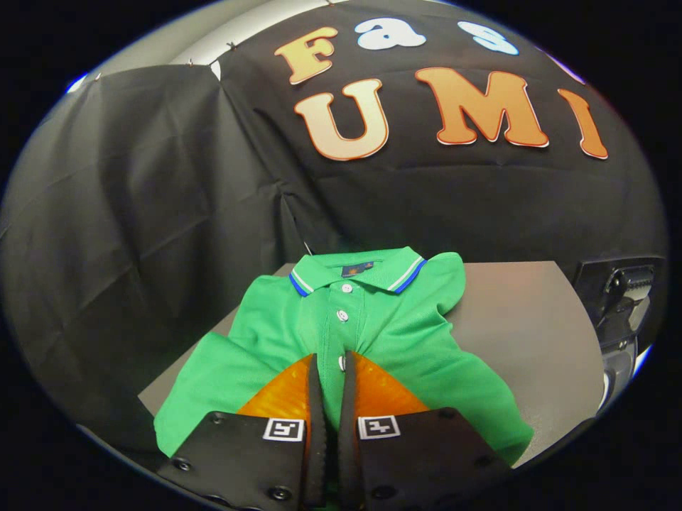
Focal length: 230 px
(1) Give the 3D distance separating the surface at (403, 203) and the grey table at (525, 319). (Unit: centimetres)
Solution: 70.5
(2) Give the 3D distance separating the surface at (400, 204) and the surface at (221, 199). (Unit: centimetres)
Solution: 66.6
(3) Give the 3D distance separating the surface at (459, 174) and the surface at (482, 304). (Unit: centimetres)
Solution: 61.6
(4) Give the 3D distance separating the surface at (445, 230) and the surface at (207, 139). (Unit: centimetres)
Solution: 100.2
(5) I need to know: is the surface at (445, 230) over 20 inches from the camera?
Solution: yes
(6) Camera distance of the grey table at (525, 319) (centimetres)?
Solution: 16.2
